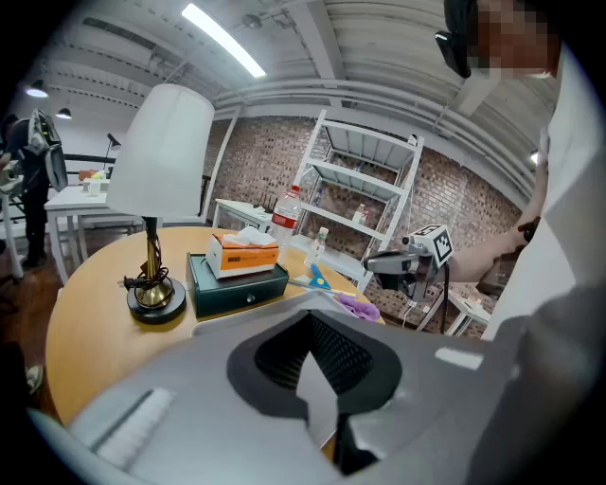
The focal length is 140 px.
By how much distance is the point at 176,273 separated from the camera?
30.7 cm

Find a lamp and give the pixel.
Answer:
[158, 151]

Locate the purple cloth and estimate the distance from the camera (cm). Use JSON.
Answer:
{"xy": [360, 307], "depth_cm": 41.9}

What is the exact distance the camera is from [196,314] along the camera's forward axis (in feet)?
0.755

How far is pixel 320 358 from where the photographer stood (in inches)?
3.44

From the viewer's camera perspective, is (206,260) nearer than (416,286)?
No

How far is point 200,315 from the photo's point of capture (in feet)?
0.760

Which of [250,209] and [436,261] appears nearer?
[436,261]

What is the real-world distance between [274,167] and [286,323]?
236.4 centimetres

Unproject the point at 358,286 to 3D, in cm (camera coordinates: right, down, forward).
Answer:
(49.8, 44.1, 127.0)

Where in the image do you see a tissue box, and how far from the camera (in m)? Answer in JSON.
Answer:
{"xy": [243, 253], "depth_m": 0.299}

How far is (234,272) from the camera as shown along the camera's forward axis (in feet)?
0.973

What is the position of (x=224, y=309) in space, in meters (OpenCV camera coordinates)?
(-0.178, 0.152, 0.271)

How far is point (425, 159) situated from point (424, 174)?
207mm

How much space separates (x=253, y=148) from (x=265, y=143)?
26.3cm

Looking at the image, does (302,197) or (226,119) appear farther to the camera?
(226,119)

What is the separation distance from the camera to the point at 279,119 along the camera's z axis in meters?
1.963

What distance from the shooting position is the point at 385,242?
108.3 cm

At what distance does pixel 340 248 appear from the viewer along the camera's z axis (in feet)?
5.939

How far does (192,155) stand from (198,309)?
10.71 inches
